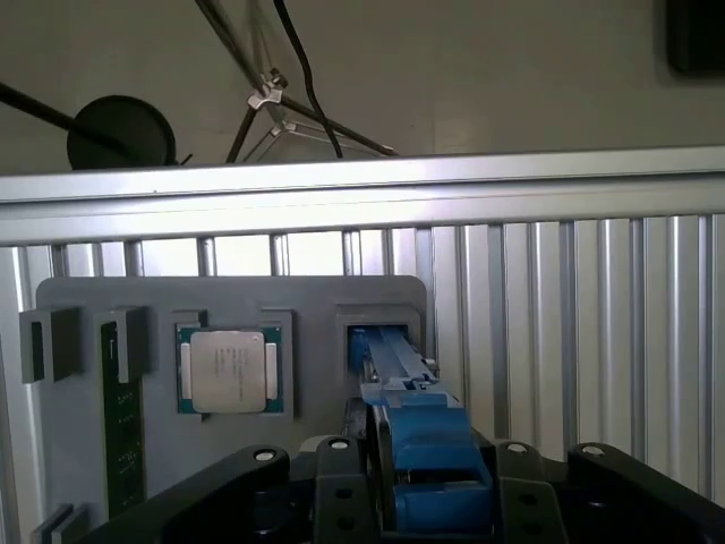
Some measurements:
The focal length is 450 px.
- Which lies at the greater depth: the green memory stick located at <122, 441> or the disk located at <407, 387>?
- The green memory stick.
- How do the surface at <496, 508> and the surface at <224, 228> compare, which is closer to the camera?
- It's the surface at <496, 508>.
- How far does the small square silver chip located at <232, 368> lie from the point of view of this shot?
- 9.0 inches, roughly.
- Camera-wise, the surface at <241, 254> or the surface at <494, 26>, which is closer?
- It's the surface at <241, 254>.
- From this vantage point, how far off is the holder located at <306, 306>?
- The depth is 9.5 inches.
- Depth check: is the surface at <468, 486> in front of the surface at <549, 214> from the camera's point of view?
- Yes.
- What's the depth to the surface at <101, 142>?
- I'd estimate 36.9 inches.
